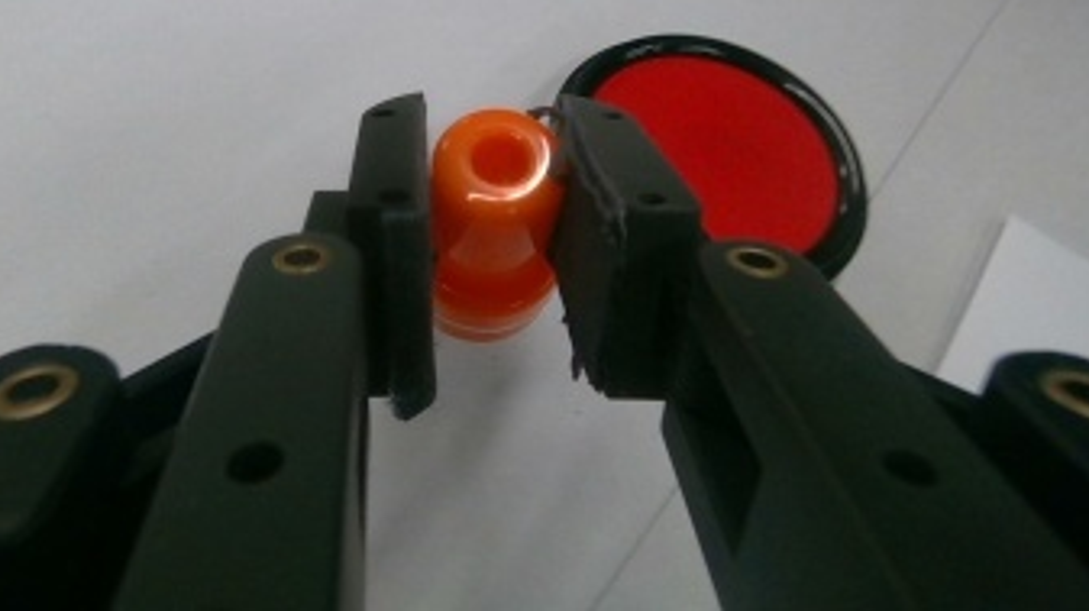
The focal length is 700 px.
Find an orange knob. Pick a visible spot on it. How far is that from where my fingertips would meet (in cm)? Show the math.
Where the fingertips would meet: pixel (473, 193), depth ≈ 10.8 cm
Orange knob: pixel (496, 195), depth ≈ 10.0 cm
Forward = object depth - fingertip depth = 10.0 - 10.8 = -0.8 cm
Right of the fingertips ≈ 0.3 cm
Down from the fingertips ≈ 0.1 cm
Straight-line distance = sqrt(forward^2 + right^2 + down^2) = sqrt((-0.8)^2 + 0.3^2 + 0.1^2) = 0.9 cm
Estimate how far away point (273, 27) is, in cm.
17.1
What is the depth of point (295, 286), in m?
0.071
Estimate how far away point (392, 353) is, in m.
0.084
